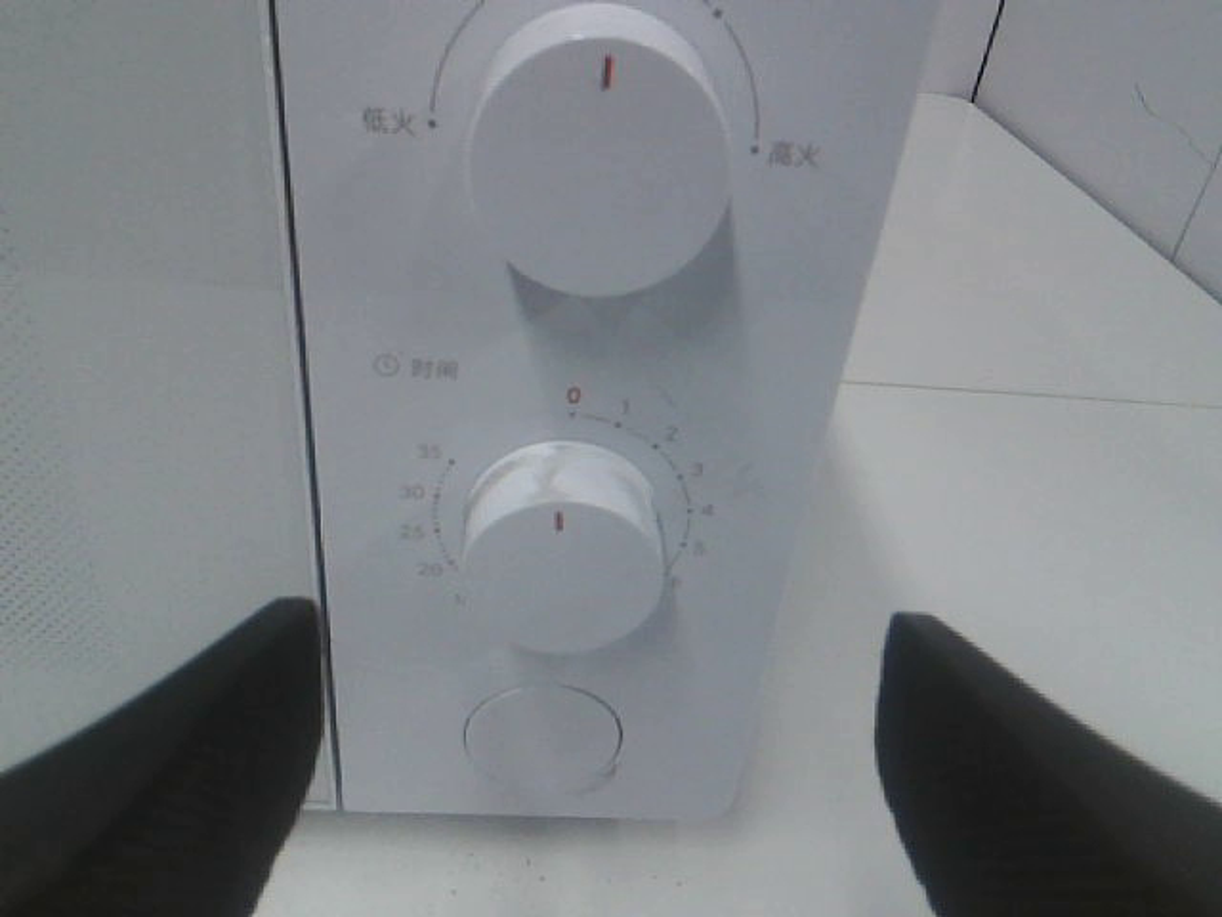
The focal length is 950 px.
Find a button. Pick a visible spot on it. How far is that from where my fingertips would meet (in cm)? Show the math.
Where the fingertips would meet: pixel (612, 672), depth: about 12.0 cm
Button: pixel (545, 742), depth: about 20.8 cm
Forward = object depth - fingertip depth = 20.8 - 12.0 = 8.8 cm
Right of the fingertips: about -1.5 cm
Down from the fingertips: about 3.8 cm
Distance = sqrt(forward^2 + right^2 + down^2) = sqrt(8.8^2 + (-1.5)^2 + 3.8^2) = 9.7 cm
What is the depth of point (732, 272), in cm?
15.4
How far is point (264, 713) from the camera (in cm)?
9.8
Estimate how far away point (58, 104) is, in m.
0.135
